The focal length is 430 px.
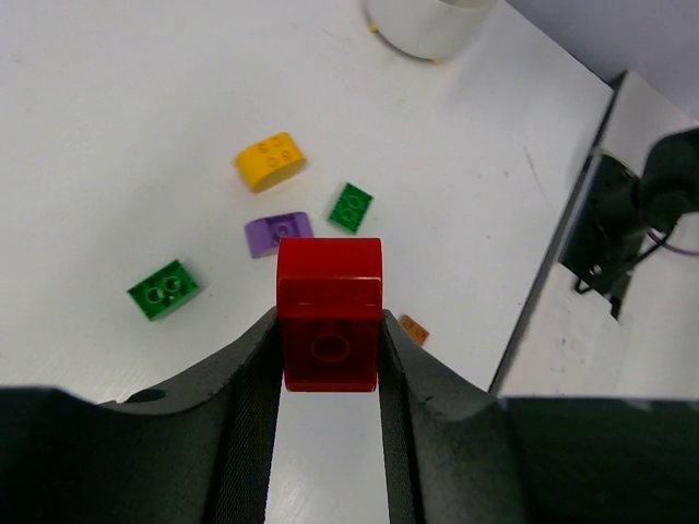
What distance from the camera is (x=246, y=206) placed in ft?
1.354

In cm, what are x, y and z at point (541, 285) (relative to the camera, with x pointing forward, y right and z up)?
(49.5, 22.5, -2.4)

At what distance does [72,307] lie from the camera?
0.344m

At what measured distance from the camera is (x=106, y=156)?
0.385 meters

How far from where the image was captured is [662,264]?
58.1cm

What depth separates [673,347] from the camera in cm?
54.5

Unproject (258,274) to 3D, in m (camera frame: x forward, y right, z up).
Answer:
(0.398, -0.083, -0.009)

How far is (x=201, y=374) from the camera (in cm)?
8.7

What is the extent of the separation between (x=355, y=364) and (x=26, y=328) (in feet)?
1.040

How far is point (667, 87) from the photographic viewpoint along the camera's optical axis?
656mm

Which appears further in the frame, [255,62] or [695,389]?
[695,389]

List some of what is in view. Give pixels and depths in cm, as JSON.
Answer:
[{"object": "red brick", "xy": [330, 284], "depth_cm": 12.2}]

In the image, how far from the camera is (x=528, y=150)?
552 mm

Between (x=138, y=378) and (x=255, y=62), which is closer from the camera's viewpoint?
(x=138, y=378)

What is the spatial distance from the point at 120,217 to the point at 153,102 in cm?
12.4

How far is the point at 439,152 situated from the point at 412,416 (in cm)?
47.9

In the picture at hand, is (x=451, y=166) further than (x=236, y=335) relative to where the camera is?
Yes

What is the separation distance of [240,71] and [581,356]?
0.491 metres
